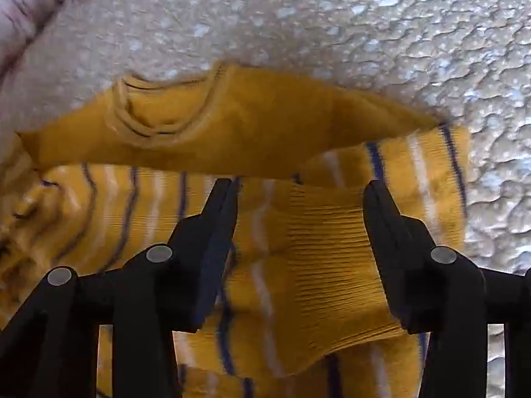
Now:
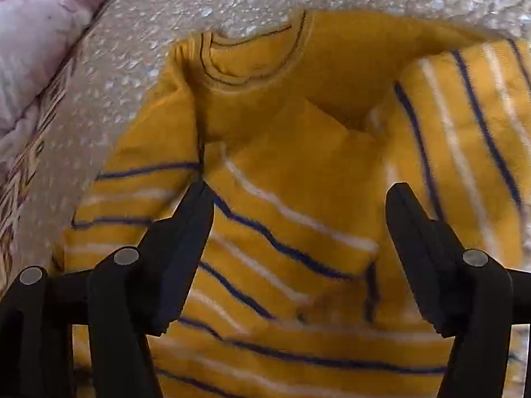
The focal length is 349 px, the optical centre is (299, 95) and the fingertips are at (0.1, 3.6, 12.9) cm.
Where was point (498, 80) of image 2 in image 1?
[421, 181]
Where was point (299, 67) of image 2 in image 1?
[205, 129]
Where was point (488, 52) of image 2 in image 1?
[414, 147]
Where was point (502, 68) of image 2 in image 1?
[428, 167]
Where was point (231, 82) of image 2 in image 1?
[140, 131]
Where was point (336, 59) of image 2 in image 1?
[245, 124]
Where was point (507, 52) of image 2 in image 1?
[438, 147]
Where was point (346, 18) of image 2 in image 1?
[264, 78]
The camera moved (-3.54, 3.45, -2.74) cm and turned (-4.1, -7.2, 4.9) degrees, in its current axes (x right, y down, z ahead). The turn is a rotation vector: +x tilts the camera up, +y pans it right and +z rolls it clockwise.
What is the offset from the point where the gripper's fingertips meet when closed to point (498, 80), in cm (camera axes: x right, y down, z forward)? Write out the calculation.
Same point in image 1: (421, 181)
Lens distortion: too large to triangulate
Estimated depth ≈ 19.5 cm
Right of the camera ≈ 12.6 cm
Down from the camera ≈ -1.0 cm
Offset = (right, down, depth) − fingertips = (12.6, -1.0, 19.5) − (0.1, 3.6, 12.9) = (12.5, -4.6, 6.6) cm
If I closed now, would that point be between the fingertips? no
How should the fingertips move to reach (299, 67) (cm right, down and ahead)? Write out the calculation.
Same point in image 1: (205, 129)
Lens distortion: small
Corrected for the turn = (205, 129) rotated by (4.1, 7.2, -4.9) degrees = (253, 109)
Shift in x = 253 − 299 = -46 px
Pixels from centre = 253 − 299 = -46 px
Depth = (focal length × move right − pixels from centre × move ahead) ÷ shift = (349 × (-3.54) − (-46) × (-2.74)) ÷ (-46) = (-1235.46 − 126.04) ÷ (-46) = -1361.5 ÷ (-46) = 29.6 cm
Right of the camera = (x − centre x) × depth ÷ focal length = (299 − 299) × 29.6 ÷ 349 = 0.0 cm
Down from the camera = (y − centre y) × depth ÷ focal length = (67 − 95) × 29.6 ÷ 349 = -2.4 cm
Offset = (right, down, depth) − fingertips = (0.0, -2.4, 29.6) − (0.1, 3.6, 12.9) = (-0.1, -6.0, 16.7) cm
If I closed now, would that point be between the fingertips? no
